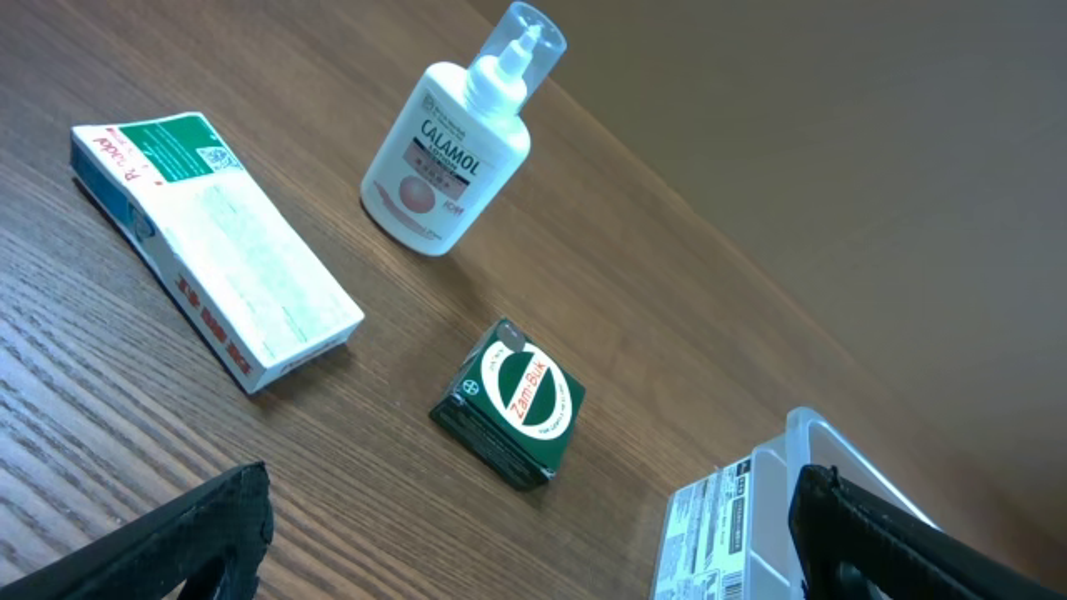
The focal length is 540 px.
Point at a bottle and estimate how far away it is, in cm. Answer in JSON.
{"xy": [454, 150], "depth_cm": 26.0}
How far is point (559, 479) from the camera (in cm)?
28.1
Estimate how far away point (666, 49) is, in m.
0.534
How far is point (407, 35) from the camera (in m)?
0.448
